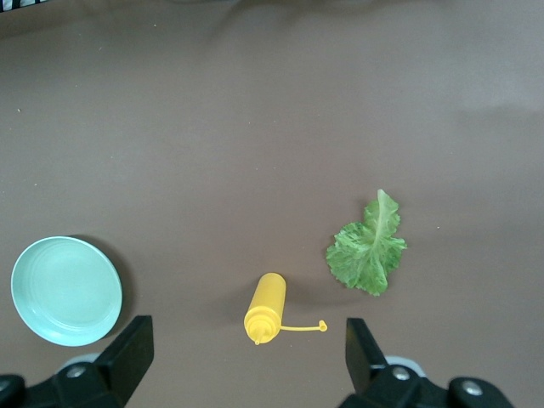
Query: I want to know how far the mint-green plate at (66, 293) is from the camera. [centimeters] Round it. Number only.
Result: 58
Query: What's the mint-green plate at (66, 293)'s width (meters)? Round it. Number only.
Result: 0.20
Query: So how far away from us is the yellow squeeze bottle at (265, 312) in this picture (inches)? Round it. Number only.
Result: 16
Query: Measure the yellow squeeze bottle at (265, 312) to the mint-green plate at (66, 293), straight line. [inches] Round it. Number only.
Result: 16
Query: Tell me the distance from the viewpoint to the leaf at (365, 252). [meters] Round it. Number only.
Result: 0.52
